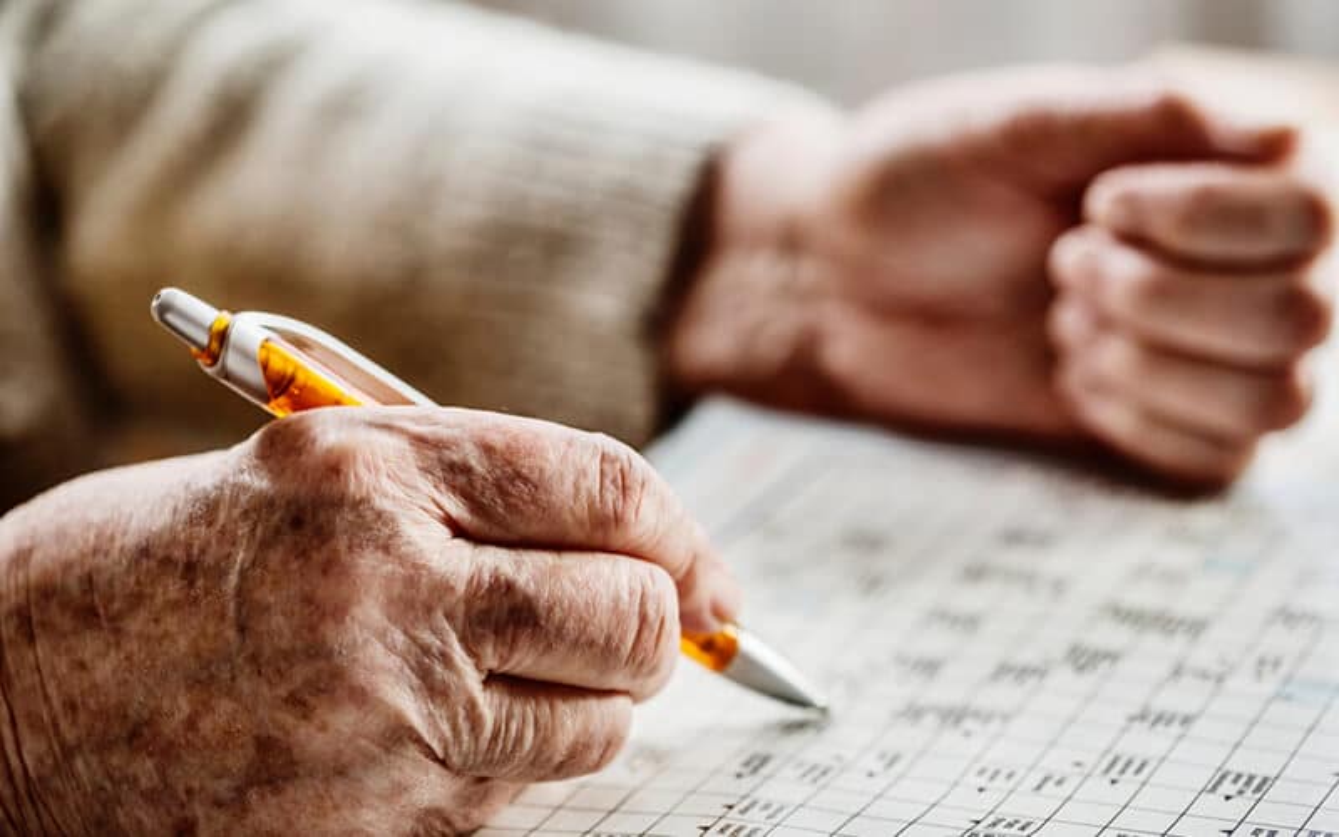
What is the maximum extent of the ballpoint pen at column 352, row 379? Roughly 13.2 centimetres
